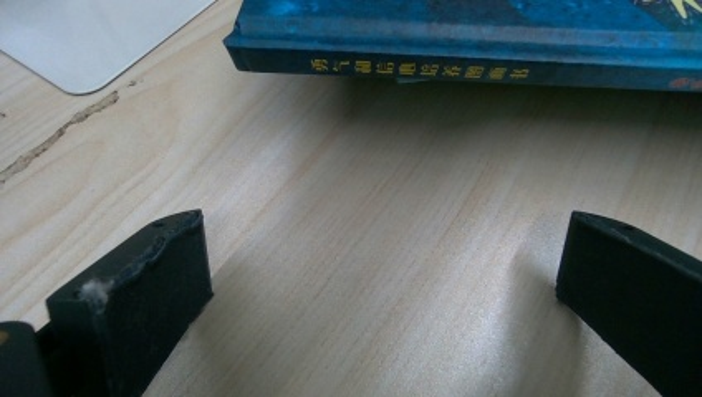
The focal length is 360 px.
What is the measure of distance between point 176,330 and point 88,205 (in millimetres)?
64

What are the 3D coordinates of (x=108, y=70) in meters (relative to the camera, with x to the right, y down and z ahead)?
(-0.091, -0.048, 0.133)

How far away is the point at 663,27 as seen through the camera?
0.095 meters

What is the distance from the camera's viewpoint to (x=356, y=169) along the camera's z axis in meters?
0.114

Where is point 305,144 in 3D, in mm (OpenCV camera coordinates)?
(-15, -18, 118)

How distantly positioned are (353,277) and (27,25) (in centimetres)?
16.6

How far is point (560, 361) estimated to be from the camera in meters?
0.089

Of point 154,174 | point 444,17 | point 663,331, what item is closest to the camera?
point 663,331

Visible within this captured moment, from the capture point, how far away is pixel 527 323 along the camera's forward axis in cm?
9.4

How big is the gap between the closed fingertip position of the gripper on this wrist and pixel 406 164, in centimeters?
2.0

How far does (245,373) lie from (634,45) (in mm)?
130

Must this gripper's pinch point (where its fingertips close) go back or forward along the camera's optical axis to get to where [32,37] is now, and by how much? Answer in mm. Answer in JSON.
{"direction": "forward", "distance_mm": 28}

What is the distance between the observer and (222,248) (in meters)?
0.103

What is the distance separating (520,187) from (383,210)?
0.044 meters

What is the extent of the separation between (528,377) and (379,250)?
1.91 inches

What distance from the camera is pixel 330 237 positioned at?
104 mm

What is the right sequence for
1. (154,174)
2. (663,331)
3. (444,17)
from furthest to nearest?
(154,174) → (444,17) → (663,331)

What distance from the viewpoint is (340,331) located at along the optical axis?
0.304ft

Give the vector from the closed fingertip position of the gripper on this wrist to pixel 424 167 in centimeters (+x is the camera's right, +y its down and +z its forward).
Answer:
(1.4, -1.7, 0.1)

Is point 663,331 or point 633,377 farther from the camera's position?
point 633,377

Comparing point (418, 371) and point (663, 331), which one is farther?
point (418, 371)

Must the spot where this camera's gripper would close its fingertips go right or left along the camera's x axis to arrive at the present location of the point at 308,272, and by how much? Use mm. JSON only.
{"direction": "left", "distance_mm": 21}

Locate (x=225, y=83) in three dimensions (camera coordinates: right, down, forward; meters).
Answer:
(-0.046, -0.042, 0.130)

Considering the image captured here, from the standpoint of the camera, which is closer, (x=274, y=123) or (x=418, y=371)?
(x=418, y=371)

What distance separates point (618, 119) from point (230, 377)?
0.478 ft

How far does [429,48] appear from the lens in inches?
3.23

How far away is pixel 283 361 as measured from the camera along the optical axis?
90 mm
